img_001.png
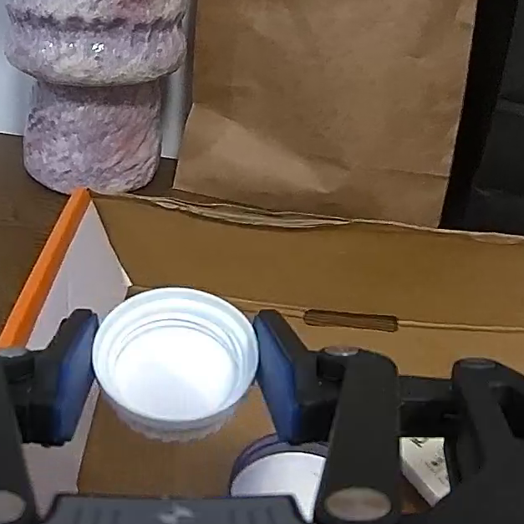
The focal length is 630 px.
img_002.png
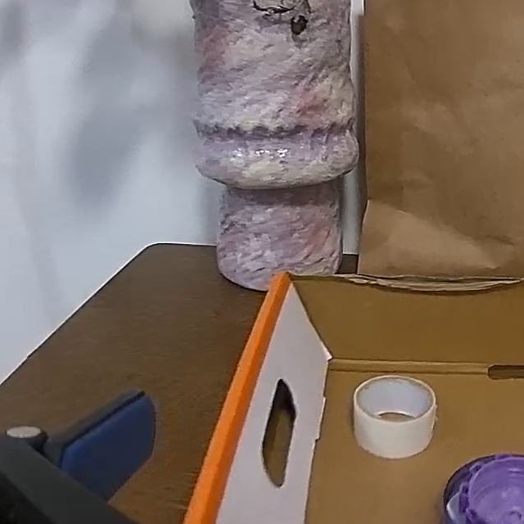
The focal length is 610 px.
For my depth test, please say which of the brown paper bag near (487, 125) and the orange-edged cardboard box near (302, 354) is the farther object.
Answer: The brown paper bag
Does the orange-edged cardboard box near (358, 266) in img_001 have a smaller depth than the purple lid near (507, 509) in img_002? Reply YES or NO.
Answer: NO
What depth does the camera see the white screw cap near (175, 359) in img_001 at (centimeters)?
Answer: 13.6 cm
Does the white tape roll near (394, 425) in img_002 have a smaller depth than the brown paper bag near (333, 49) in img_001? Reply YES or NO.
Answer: YES
